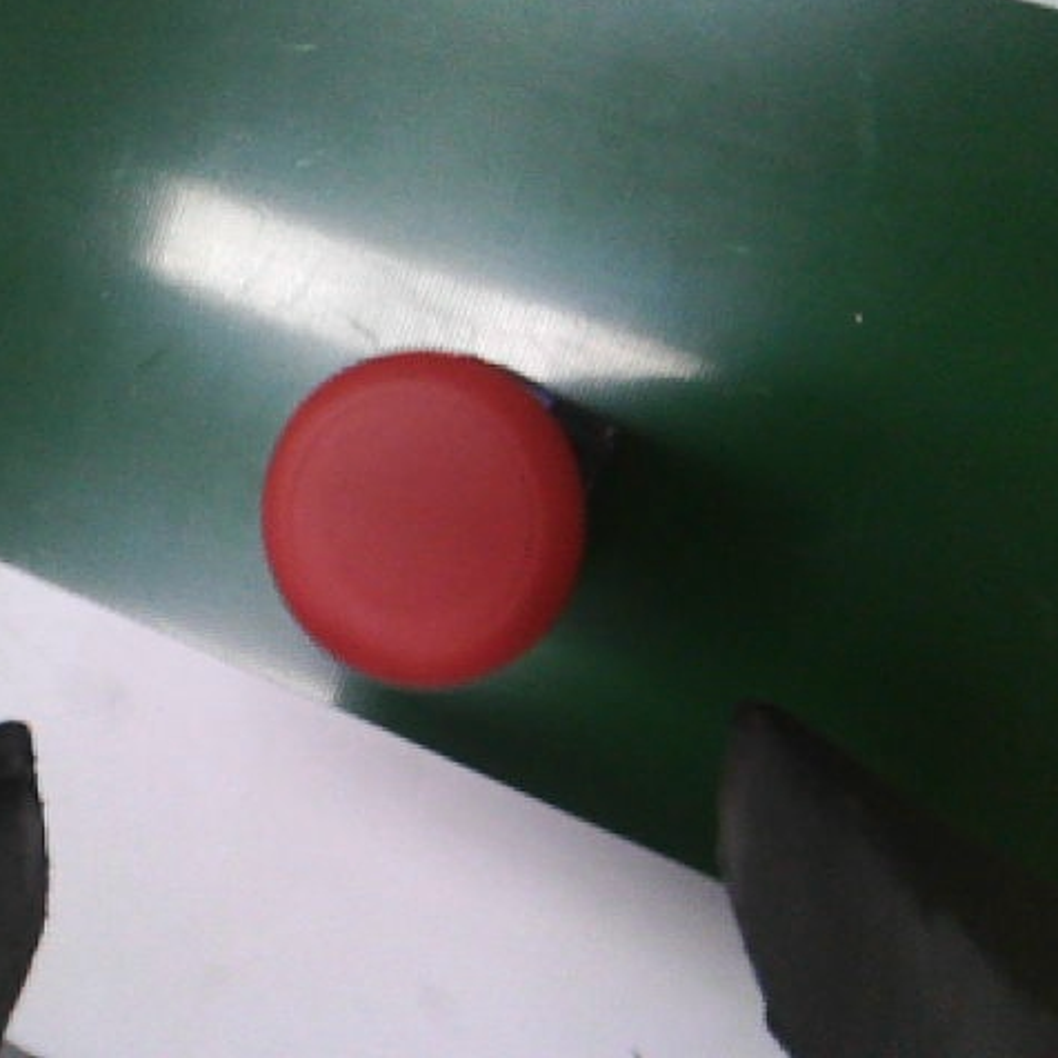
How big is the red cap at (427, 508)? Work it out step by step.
Physical size: about 3.5 cm
Endpoints: (367, 674), (481, 361)
Apparent size = sqrt((481 - 367)^2 + (674 - 361)^2) = 333 px
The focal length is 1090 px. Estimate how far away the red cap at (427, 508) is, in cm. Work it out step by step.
Distance = focal length * physical size / apparent size = 1090 * 3.5 / 333 = 11.5 cm
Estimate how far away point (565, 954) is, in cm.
27.1
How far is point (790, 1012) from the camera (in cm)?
10.0
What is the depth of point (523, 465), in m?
0.11
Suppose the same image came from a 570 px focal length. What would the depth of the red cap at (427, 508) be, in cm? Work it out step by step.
Distance = focal length * physical size / apparent size = 570 * 3.5 / 333 = 6.0 cm
